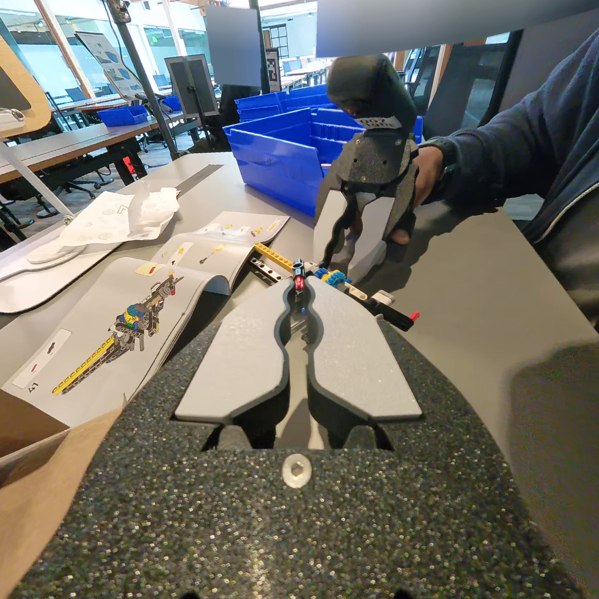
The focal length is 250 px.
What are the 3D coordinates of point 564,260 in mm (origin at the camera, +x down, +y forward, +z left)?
(-40, 264, -279)

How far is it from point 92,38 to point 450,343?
3336 mm

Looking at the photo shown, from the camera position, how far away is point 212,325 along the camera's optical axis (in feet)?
0.307

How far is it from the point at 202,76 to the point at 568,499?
2242mm

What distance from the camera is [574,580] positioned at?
115 millimetres

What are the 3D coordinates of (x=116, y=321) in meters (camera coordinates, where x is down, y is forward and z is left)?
(0.021, 0.232, 0.169)

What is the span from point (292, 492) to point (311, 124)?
683 mm

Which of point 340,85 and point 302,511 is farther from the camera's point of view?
point 340,85

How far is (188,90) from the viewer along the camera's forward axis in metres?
1.633

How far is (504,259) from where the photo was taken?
0.283 meters

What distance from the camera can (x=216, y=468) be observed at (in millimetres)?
50

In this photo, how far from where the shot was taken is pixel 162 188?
514mm

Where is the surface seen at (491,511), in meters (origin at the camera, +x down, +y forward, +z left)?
(0.040, 0.047, -0.036)

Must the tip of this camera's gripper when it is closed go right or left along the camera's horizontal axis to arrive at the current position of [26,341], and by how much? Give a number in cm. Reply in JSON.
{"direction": "left", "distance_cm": 27.7}

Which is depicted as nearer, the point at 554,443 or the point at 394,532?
the point at 394,532

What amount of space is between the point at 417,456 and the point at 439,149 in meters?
0.354

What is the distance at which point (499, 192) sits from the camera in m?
0.358

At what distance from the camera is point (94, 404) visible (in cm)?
19.3

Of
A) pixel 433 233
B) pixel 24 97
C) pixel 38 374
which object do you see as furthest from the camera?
pixel 24 97

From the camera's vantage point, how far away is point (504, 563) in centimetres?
3.9

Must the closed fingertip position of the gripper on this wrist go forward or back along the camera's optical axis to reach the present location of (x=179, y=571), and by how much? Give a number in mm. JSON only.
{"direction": "back", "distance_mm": 106}

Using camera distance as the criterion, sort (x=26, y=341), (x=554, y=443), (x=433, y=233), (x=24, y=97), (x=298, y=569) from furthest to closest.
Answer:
(x=24, y=97), (x=433, y=233), (x=26, y=341), (x=554, y=443), (x=298, y=569)

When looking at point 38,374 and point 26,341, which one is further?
point 26,341

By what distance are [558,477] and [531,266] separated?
0.214 m

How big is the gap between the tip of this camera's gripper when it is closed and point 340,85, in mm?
147

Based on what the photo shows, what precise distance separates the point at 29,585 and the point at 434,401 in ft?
0.279

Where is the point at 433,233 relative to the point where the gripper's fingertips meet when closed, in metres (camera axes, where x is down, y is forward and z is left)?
(-0.078, 0.190, -0.179)
